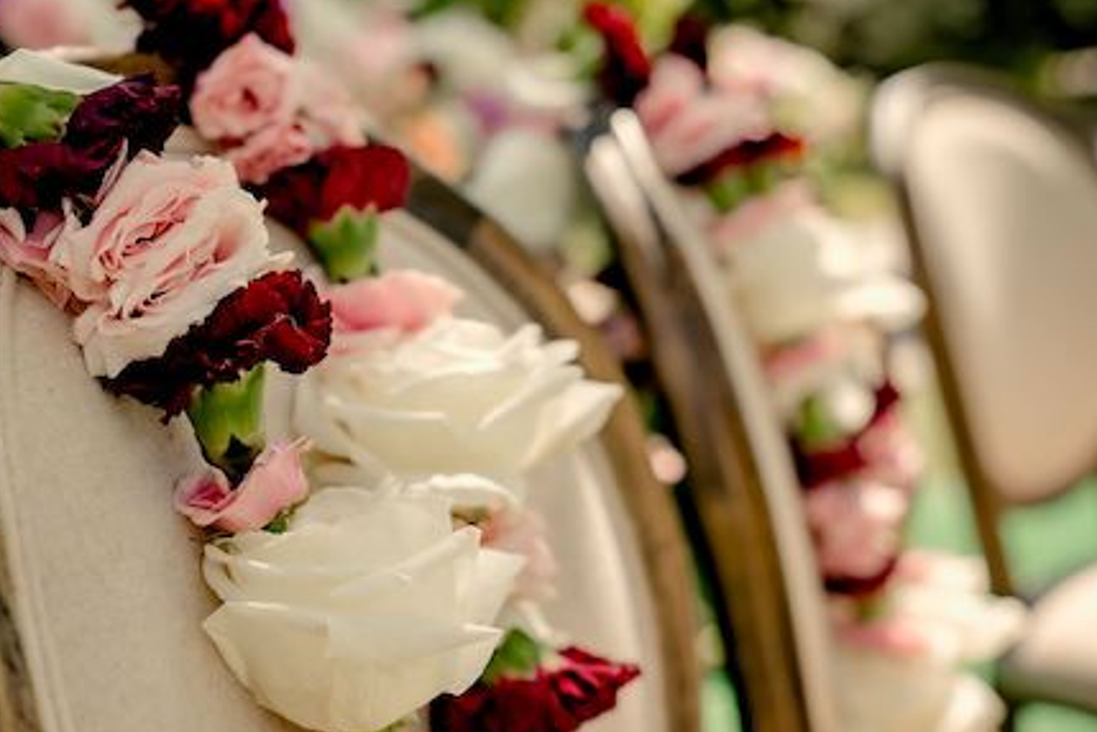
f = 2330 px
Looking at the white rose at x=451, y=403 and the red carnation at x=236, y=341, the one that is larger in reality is the white rose.
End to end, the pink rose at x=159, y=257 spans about 0.053 meters.
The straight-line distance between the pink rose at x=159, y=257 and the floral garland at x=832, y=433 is 0.561 meters.
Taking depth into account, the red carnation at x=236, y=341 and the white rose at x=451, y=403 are 0.096 meters apart.
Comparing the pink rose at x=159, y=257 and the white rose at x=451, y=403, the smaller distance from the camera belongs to the pink rose.
